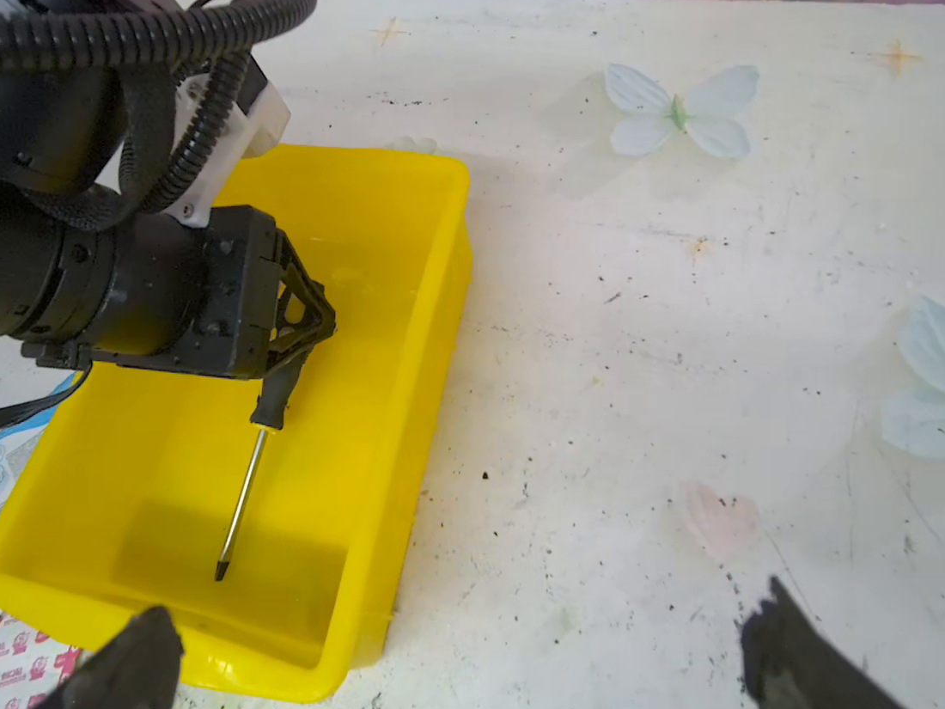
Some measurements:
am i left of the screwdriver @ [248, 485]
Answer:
nope
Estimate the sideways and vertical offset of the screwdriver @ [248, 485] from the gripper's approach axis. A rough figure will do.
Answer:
0.12m left and 0.14m down
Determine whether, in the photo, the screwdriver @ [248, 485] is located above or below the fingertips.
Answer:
above
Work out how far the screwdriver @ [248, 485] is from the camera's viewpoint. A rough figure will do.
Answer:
0.32m
